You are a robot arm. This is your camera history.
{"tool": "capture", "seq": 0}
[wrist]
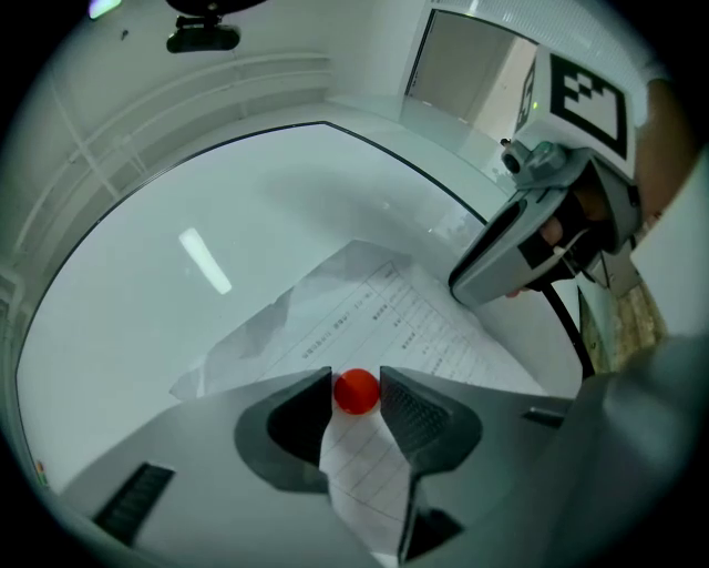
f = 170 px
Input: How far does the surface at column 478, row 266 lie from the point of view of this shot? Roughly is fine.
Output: 10 cm.
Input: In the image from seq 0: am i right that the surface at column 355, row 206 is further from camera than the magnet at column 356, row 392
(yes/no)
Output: Yes.
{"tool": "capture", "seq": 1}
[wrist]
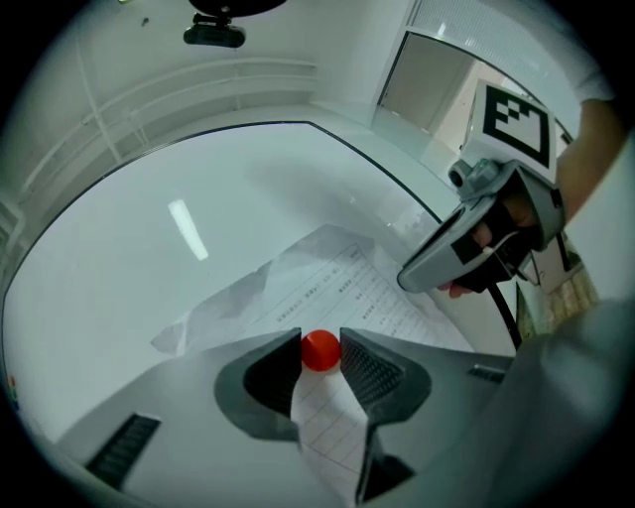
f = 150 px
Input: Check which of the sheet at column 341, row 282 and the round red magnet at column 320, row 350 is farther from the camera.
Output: The sheet.
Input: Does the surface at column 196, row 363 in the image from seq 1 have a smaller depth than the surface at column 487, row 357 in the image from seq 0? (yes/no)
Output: Yes.
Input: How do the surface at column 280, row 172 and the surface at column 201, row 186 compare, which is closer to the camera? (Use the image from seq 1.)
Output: The surface at column 201, row 186.
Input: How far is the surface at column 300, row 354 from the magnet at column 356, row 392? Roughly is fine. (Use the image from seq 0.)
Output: 4 cm.
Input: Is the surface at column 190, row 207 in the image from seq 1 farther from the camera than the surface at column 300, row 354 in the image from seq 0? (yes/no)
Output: Yes.
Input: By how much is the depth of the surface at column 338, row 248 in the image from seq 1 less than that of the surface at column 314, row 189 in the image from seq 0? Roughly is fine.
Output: 3 cm.
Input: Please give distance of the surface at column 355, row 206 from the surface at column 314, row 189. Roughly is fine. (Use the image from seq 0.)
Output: 6 cm.
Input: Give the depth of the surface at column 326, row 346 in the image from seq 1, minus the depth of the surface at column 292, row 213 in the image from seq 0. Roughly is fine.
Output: -5 cm.
